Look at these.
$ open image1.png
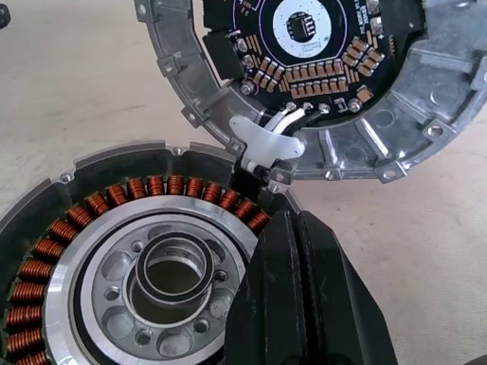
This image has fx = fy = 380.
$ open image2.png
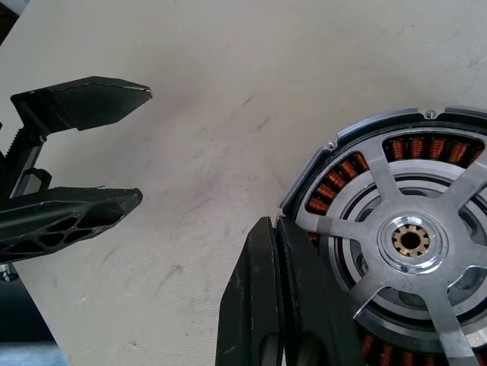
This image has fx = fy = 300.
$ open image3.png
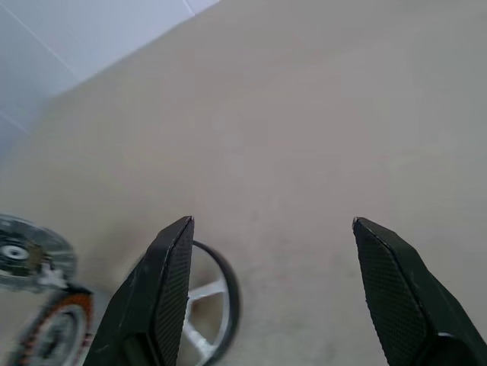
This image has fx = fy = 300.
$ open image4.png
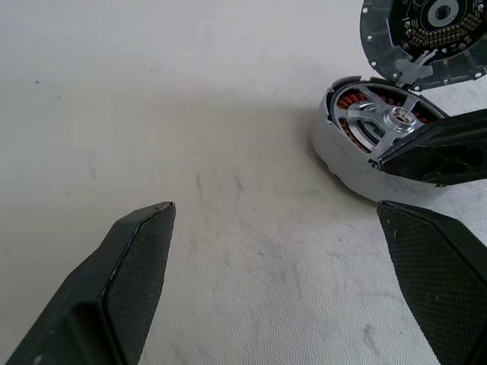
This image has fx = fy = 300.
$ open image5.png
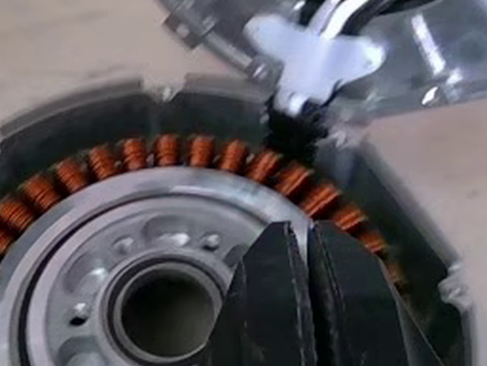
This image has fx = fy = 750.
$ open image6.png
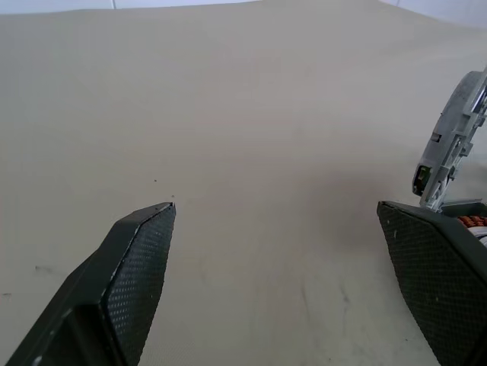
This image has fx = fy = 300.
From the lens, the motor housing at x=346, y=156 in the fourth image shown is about 0.15 metres away.
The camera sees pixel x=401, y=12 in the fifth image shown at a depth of 0.12 metres.
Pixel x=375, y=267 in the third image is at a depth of 0.09 metres.
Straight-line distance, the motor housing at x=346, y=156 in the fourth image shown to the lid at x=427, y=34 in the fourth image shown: 0.07 metres.
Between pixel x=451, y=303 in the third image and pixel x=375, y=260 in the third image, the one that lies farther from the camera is pixel x=375, y=260 in the third image.
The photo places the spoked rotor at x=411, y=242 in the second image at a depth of 0.08 metres.
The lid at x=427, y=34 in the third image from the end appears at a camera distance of 0.15 metres.
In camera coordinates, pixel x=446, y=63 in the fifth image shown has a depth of 0.12 metres.
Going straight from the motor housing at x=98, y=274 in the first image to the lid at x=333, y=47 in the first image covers 0.08 metres.
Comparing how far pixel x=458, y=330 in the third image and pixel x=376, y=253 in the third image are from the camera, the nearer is pixel x=458, y=330 in the third image.
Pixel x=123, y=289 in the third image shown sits 0.07 metres from the camera.
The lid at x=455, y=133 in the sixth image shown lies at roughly 0.11 metres from the camera.
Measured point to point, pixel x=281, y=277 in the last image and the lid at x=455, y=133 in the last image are 0.09 metres apart.
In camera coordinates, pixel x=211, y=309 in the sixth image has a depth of 0.12 metres.
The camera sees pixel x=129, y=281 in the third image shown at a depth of 0.07 metres.
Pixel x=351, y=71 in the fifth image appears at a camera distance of 0.13 metres.
